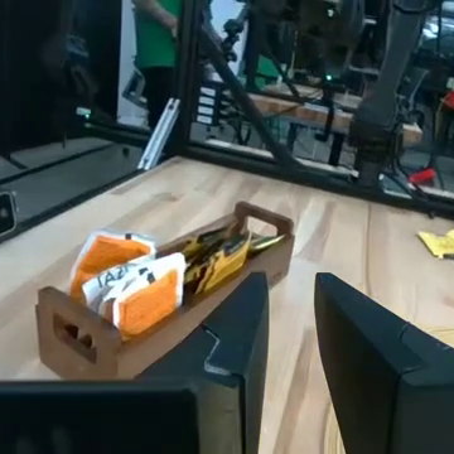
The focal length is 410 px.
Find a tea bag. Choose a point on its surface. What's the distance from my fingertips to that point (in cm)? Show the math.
Where the fingertips would meet: pixel (299, 295), depth ~ 10.9 cm
Tea bag: pixel (109, 250), depth ~ 27.8 cm
Ahead = object depth - fingertip depth = 27.8 - 10.9 = 16.9 cm
Right of the fingertips ~ -11.2 cm
Down from the fingertips ~ -0.2 cm
Distance = sqrt(ahead**2 + right**2 + down**2) = sqrt(16.9**2 + (-11.2)**2 + (-0.2)**2) = 20.3 cm
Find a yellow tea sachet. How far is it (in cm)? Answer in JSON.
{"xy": [448, 246], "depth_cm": 58.5}
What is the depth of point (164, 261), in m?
0.277
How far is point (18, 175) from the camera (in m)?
2.847
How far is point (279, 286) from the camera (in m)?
0.429
